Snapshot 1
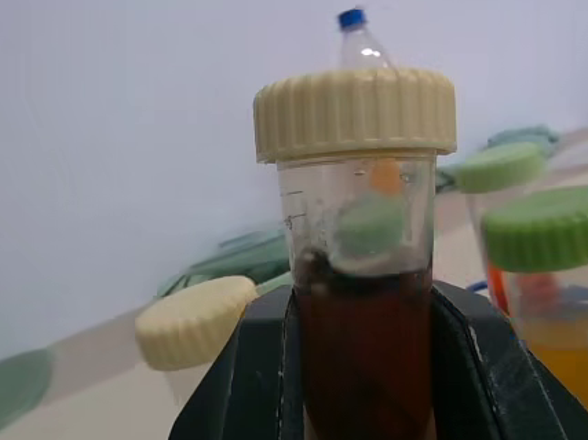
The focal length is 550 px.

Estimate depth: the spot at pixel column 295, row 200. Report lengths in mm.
85
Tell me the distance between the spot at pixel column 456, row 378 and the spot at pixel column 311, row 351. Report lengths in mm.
23
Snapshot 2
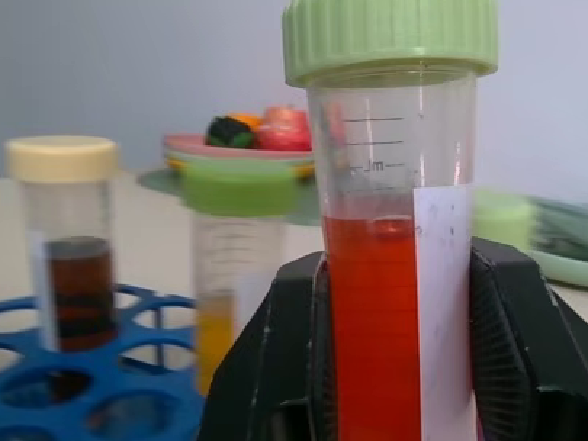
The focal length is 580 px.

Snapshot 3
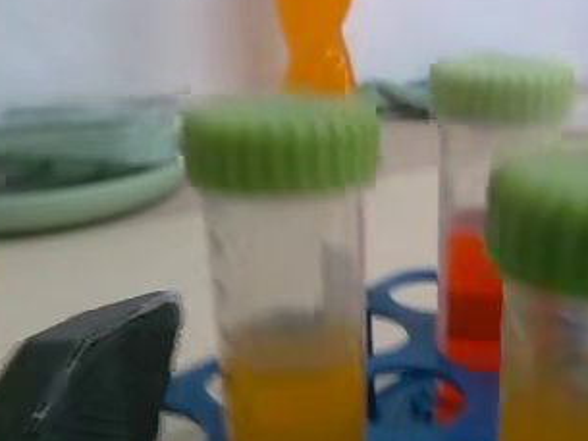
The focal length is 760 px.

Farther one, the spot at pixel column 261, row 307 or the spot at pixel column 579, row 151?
spot at pixel column 261, row 307
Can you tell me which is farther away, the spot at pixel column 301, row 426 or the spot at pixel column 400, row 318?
spot at pixel column 400, row 318
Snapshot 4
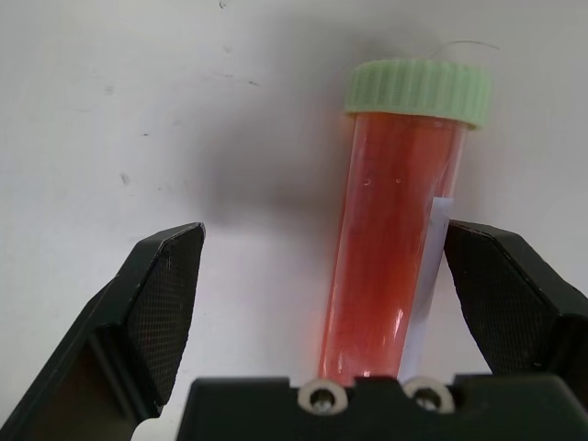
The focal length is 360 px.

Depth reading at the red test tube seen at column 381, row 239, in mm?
89
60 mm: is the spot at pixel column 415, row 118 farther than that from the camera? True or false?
true
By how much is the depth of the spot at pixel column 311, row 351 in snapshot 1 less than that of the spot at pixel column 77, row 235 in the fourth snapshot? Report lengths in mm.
41
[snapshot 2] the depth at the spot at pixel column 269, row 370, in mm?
69
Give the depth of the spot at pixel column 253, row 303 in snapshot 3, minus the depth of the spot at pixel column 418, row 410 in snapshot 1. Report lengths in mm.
51
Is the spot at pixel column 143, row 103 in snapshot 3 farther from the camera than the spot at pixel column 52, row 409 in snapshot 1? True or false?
true
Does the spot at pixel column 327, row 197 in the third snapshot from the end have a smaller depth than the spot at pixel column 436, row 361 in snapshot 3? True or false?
true
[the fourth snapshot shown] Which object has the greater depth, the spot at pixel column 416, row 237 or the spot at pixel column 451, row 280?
spot at pixel column 451, row 280
